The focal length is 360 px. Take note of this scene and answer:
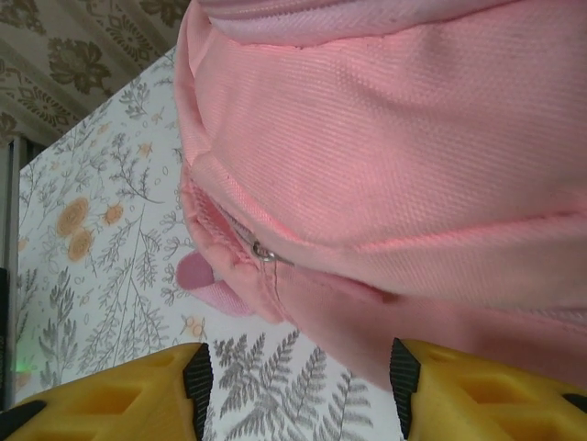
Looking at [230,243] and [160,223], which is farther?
[160,223]

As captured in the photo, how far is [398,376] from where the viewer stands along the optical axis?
0.287 ft

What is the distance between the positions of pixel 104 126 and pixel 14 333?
21.6 centimetres

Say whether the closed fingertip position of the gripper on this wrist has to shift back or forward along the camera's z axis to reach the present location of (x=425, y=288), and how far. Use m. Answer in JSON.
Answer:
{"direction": "back", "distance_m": 0.021}

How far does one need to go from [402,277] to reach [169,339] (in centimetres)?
19.2

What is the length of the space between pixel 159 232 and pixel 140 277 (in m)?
0.035

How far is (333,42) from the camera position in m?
0.071

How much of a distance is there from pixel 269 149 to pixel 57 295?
0.285 metres

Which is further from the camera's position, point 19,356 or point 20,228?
point 20,228

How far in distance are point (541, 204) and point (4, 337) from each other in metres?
0.375

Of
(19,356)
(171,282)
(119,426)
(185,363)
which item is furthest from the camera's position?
(19,356)

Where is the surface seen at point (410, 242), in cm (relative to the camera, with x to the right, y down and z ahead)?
(2.2, 0.4, 6.8)

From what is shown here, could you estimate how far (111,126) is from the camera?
37.6 centimetres

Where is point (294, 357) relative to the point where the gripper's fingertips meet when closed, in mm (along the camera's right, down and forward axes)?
(-2, 36, 93)

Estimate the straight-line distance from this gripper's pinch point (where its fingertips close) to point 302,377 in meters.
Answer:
0.098

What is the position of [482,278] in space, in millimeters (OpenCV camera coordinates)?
(35, 11, 67)

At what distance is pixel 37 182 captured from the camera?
38.6 cm

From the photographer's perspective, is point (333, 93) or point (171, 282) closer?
point (333, 93)

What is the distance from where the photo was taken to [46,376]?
250 millimetres

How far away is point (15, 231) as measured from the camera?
0.355 m

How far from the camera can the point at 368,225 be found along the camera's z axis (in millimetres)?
71

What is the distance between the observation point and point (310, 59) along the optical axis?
0.242 feet

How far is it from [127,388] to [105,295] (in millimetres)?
222

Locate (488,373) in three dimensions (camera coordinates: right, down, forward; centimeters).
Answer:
(3.8, 3.0, 7.0)

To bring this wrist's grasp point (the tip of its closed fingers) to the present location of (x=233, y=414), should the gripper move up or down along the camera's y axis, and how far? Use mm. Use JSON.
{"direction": "down", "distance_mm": 66}

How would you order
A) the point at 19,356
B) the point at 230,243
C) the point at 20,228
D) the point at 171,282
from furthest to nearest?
the point at 20,228, the point at 19,356, the point at 171,282, the point at 230,243

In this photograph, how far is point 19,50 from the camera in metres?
0.404
